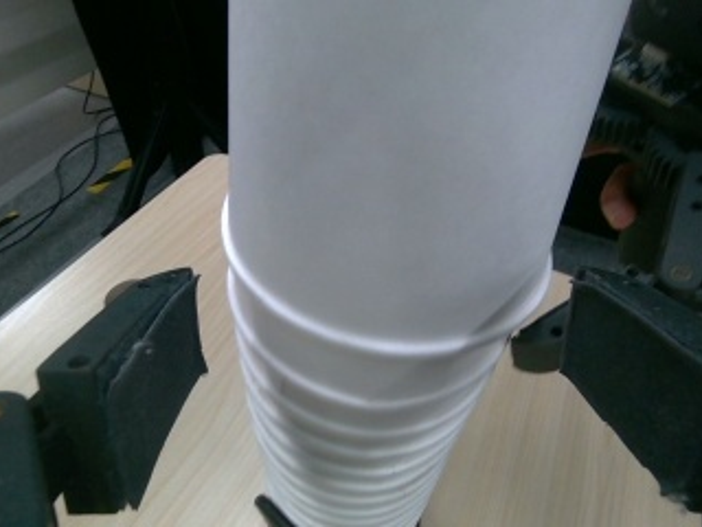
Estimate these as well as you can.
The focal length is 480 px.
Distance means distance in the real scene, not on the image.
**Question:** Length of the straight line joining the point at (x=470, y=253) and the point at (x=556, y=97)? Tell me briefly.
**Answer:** Best guess: 3.3 centimetres.

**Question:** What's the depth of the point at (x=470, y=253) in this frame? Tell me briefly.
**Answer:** Approximately 9.8 centimetres.

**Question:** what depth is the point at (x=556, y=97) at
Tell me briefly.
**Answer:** Close to 8.4 centimetres.

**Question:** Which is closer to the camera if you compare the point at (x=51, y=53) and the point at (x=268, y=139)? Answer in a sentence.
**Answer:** It looks like the point at (x=268, y=139) is nearer.

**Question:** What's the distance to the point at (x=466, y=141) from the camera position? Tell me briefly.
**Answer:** Approximately 8.3 centimetres.

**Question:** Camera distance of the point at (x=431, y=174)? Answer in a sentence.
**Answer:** I'd say 8.6 centimetres.

